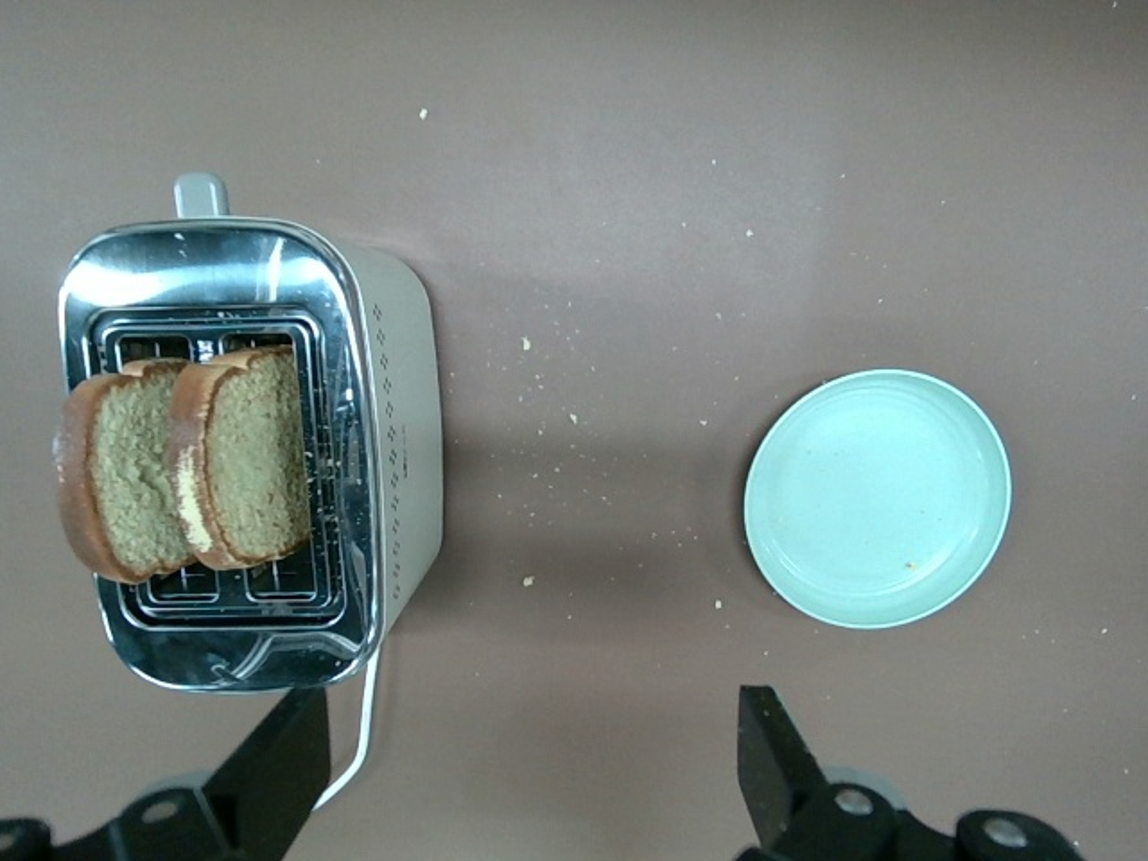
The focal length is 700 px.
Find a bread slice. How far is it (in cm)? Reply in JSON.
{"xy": [110, 449], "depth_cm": 31.3}
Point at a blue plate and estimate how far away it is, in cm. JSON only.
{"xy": [879, 488], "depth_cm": 52.8}
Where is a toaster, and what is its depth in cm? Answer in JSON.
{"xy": [201, 286], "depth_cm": 33.2}
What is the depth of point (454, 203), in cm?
50.0
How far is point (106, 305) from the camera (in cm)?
33.5
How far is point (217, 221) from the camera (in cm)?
33.0
